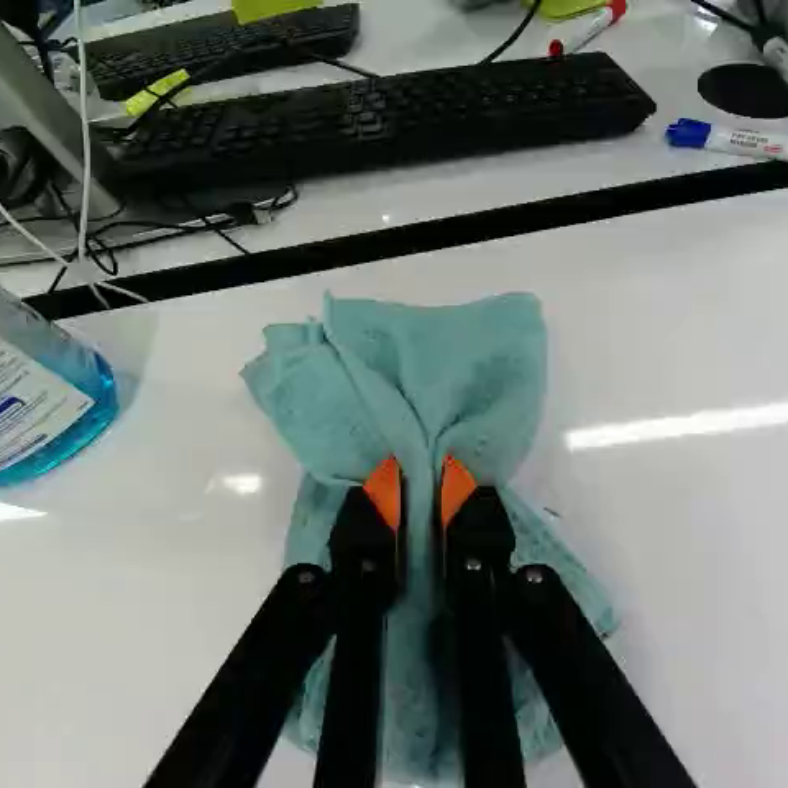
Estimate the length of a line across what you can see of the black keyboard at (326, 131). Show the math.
Actual size ≈ 43.3 cm
Edge pixels: (116, 162), (639, 86)
Size in pixels = √((639 − 116)² + (162 − 86)²) = 528 px
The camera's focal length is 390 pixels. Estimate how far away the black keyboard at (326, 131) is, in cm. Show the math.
Distance from the camera = focal length × actual size ÷ size in pixels = 390 × 43.3 ÷ 528 = 32.0 cm
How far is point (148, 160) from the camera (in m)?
0.317
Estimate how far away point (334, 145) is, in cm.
31.2
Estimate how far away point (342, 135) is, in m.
0.310
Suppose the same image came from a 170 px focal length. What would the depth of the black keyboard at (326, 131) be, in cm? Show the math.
Distance from the camera = focal length × actual size ÷ size in pixels = 170 × 43.3 ÷ 528 = 13.9 cm
